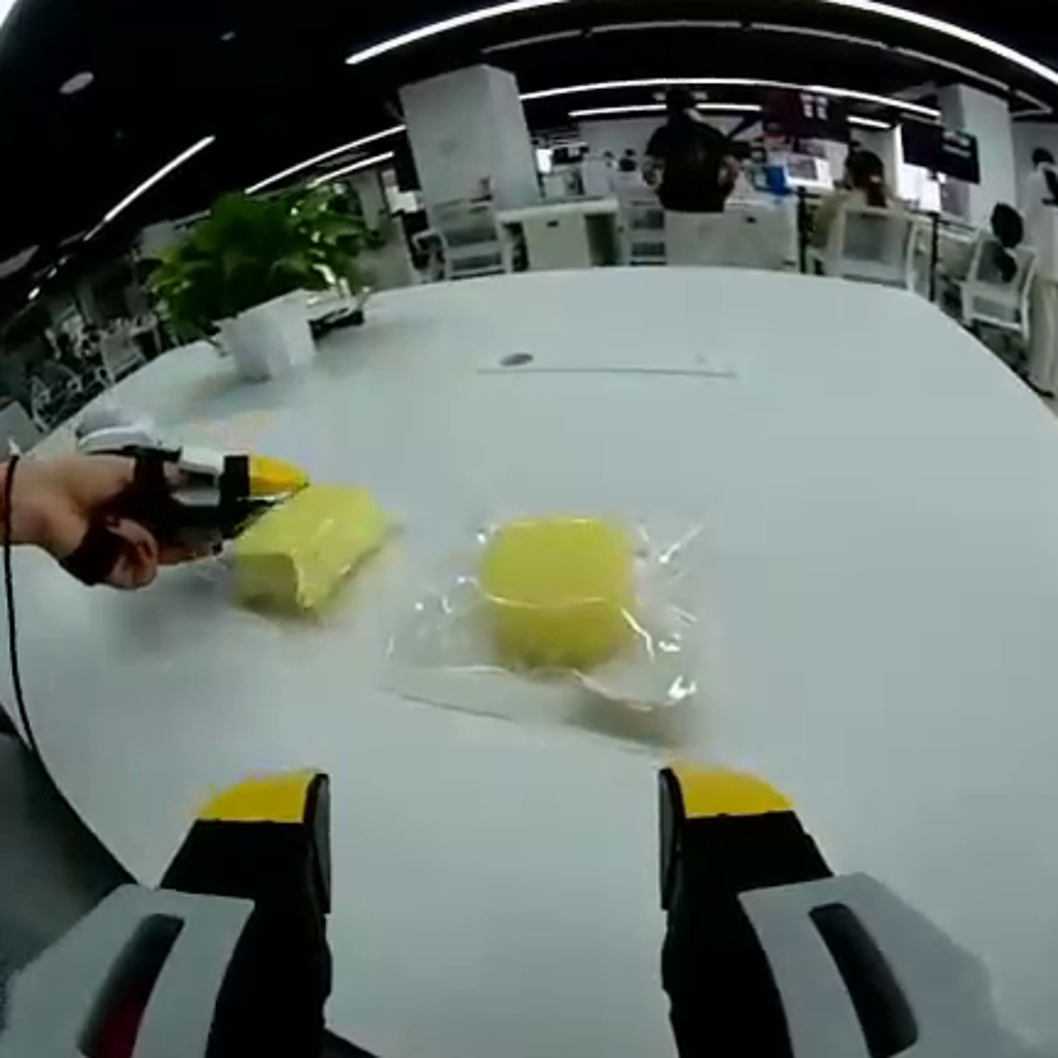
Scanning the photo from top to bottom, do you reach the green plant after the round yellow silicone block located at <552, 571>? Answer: No
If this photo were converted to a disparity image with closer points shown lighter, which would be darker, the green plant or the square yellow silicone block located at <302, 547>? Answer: The green plant
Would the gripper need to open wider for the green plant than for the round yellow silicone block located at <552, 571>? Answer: Yes
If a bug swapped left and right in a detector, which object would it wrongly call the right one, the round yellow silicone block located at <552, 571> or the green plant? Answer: The green plant
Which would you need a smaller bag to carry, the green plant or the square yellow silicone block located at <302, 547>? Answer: The square yellow silicone block
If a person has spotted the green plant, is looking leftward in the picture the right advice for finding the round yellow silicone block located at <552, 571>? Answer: No
